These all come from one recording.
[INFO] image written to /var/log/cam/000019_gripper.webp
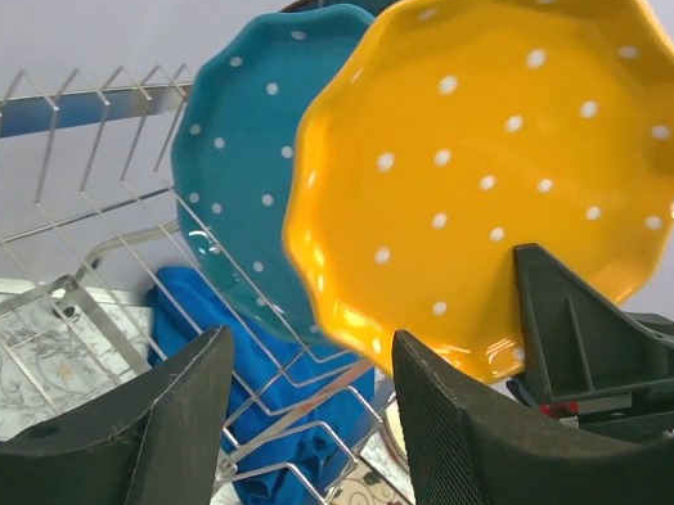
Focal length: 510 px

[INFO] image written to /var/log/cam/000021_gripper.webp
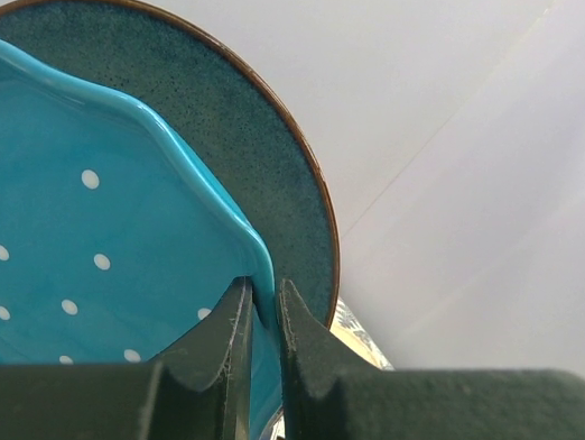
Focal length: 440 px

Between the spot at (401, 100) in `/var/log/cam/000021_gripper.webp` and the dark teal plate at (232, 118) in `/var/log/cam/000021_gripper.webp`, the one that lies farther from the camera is the spot at (401, 100) in `/var/log/cam/000021_gripper.webp`.
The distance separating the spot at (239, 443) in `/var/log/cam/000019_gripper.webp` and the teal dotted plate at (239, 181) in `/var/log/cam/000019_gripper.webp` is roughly 0.386 metres.
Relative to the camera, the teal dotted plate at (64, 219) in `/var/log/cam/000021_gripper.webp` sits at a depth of 0.151 metres.
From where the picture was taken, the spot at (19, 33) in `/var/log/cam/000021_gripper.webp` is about 0.156 metres away.
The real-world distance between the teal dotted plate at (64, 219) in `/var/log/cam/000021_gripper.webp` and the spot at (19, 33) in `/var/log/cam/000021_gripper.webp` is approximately 0.071 metres.
